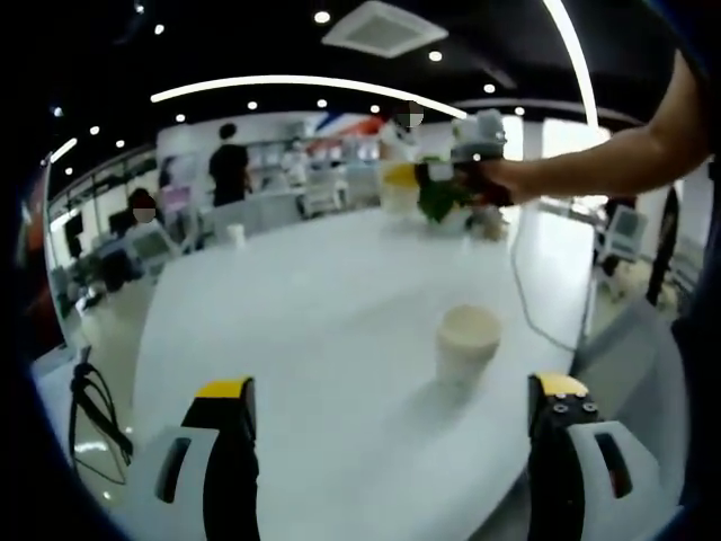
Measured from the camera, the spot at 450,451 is 8.4 in away.
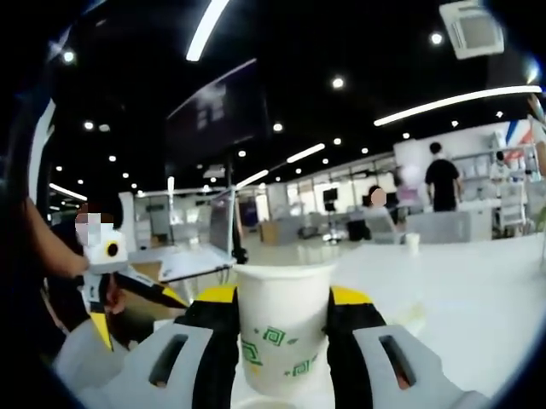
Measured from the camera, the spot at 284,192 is 271.9 in away.
